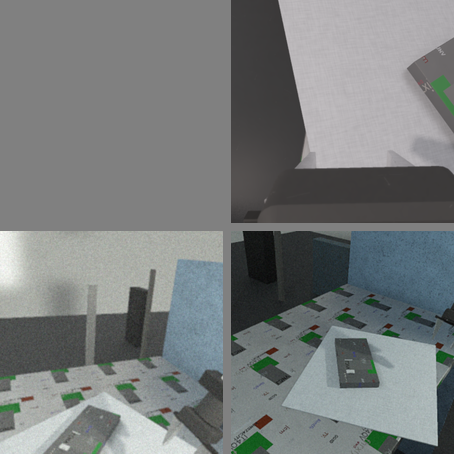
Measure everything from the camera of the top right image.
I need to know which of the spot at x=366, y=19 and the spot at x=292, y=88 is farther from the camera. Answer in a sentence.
Between the spot at x=366, y=19 and the spot at x=292, y=88, the greater distance from the camera belongs to the spot at x=292, y=88.
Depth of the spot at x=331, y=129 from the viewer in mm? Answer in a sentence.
Along the camera's viewing axis, the spot at x=331, y=129 is 261 mm out.
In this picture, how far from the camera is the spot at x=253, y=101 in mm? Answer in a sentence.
Along the camera's viewing axis, the spot at x=253, y=101 is 1147 mm out.
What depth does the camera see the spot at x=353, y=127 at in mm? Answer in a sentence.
The estimated depth of the spot at x=353, y=127 from the camera is 268 mm.
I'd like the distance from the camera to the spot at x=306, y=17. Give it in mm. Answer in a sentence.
Measured from the camera, the spot at x=306, y=17 is 291 mm away.
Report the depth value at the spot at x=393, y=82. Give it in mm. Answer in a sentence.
The camera sees the spot at x=393, y=82 at a depth of 296 mm.
